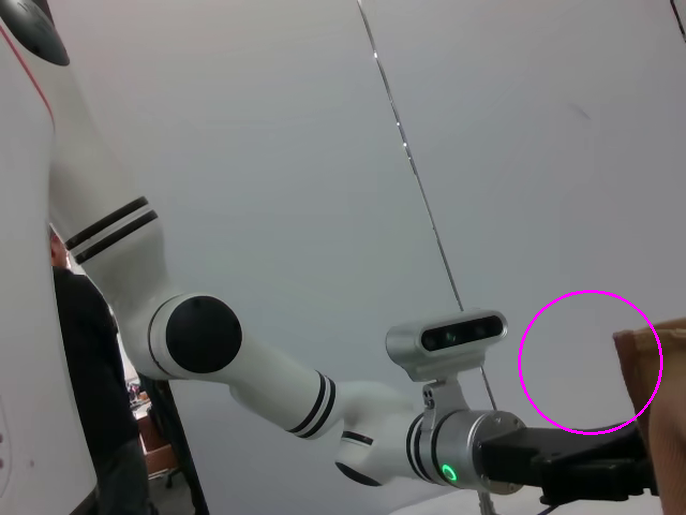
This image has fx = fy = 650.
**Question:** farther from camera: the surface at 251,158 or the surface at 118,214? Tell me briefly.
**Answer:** Probably the surface at 251,158.

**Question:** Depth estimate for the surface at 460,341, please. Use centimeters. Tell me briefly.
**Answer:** About 53.2 cm from the camera.

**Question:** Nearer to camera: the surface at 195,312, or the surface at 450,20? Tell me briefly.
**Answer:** I'd say the surface at 195,312.

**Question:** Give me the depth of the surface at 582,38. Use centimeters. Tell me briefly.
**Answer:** The surface at 582,38 sits about 91.7 cm away.

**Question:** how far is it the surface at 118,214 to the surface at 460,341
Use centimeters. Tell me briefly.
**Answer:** It comes to 29.4 cm.

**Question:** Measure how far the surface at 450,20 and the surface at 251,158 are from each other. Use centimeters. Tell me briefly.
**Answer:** roughly 33.8 cm

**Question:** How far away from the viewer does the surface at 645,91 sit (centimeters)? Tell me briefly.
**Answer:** The surface at 645,91 sits about 91.6 cm away.

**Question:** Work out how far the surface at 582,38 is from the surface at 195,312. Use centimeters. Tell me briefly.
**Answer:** approx 69.6 cm

